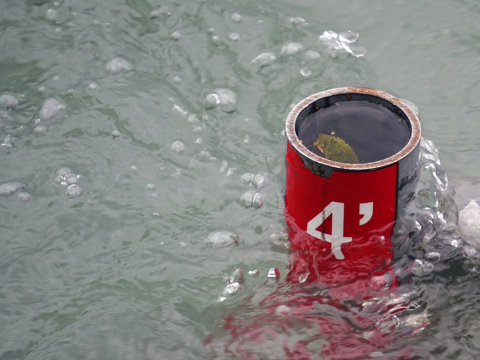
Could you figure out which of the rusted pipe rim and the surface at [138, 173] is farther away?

That would be the surface at [138, 173].

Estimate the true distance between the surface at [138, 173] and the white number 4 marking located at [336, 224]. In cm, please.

Around 31.1 centimetres, point to point.

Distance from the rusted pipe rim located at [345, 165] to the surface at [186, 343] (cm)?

The distance is about 21.3 centimetres.

